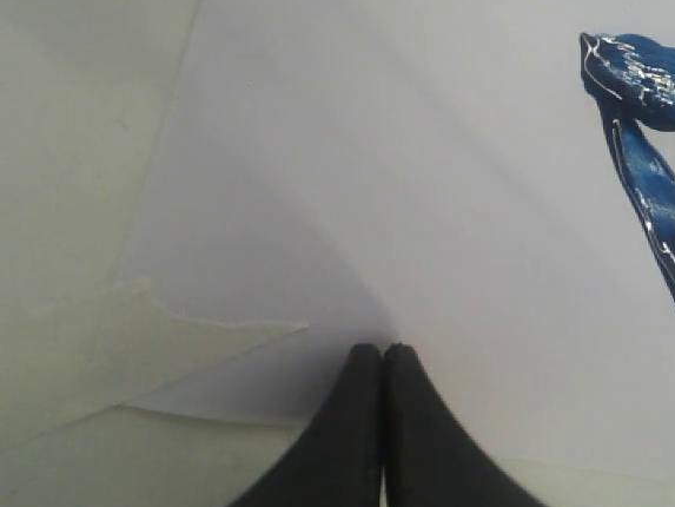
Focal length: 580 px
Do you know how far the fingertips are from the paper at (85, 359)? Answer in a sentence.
The paper at (85, 359) sits 5.8 cm from the gripper's fingertips.

